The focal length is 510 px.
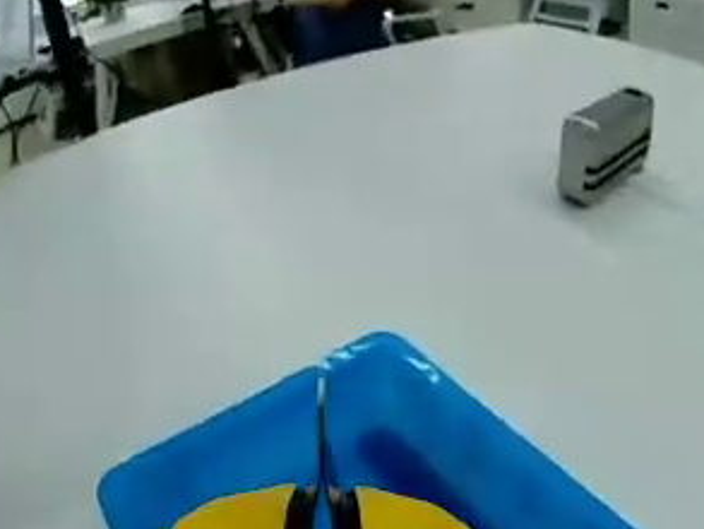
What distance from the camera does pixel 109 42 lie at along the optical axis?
65.95 inches

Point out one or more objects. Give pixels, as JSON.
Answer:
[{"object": "tweezers", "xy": [323, 446]}]

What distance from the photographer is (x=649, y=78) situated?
2.041ft

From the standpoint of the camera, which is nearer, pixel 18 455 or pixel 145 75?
pixel 18 455

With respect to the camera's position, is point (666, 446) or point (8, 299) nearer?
point (666, 446)

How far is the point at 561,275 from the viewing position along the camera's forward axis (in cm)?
29.0

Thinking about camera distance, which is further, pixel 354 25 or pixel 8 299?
pixel 354 25

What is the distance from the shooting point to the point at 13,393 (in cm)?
23.9

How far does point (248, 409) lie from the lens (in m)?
0.165

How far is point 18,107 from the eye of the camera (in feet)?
9.750

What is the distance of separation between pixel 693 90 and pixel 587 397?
614mm

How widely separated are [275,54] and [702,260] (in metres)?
2.064

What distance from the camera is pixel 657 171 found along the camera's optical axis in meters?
0.386

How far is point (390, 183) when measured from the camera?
0.401m

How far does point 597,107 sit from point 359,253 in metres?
0.209

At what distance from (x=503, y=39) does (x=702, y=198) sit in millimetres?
607

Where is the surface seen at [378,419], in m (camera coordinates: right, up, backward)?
(0.011, -0.063, -0.198)

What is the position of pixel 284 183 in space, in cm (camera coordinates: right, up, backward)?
(-5.6, 6.7, -41.5)
